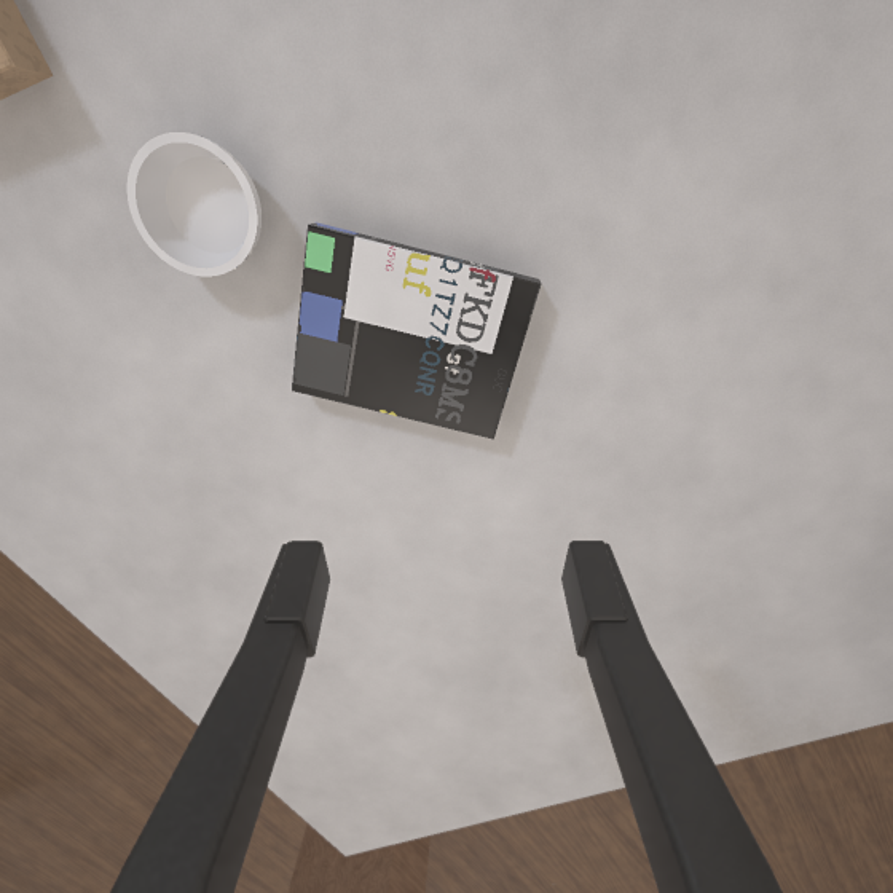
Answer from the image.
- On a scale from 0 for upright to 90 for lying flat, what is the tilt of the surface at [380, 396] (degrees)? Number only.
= 90
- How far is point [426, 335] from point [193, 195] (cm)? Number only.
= 11.5
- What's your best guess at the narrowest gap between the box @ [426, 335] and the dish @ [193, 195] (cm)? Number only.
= 1.9
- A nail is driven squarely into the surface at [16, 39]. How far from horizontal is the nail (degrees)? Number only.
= 0
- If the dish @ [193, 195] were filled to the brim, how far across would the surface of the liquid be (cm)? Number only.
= 4.6
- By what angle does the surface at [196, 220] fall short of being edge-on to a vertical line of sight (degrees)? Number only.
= 90
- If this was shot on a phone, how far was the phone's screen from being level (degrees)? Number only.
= 27
